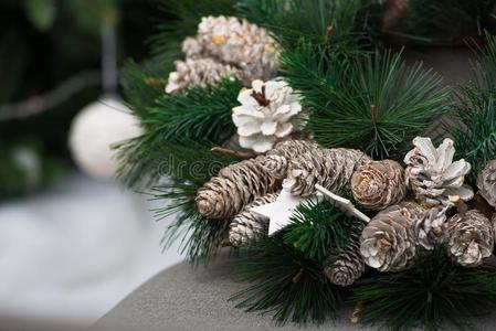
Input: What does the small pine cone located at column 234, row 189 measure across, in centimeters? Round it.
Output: 3 cm
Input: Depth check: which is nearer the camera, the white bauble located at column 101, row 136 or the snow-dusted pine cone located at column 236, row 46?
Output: the snow-dusted pine cone
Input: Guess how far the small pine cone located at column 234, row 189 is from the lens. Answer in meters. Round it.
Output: 0.82 m
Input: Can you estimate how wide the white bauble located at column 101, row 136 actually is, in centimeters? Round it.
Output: 9 cm
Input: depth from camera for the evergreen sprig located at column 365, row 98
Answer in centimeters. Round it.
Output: 82 cm
